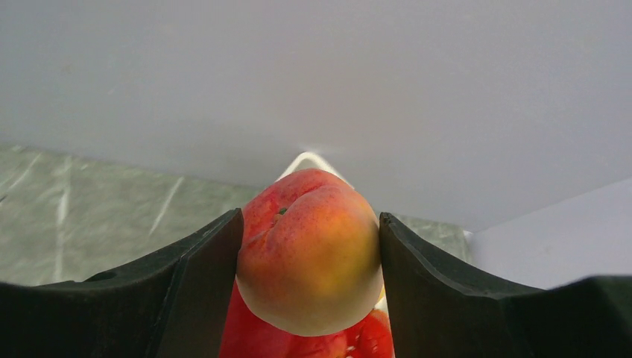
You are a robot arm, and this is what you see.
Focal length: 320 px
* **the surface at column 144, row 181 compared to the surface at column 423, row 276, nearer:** the surface at column 423, row 276
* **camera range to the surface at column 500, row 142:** 0.34 m
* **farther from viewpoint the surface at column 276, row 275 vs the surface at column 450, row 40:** the surface at column 450, row 40
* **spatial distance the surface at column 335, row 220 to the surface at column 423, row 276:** 0.05 m
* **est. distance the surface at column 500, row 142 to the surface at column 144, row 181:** 0.36 m
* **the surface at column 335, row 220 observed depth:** 0.13 m
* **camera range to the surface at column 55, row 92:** 0.22 m
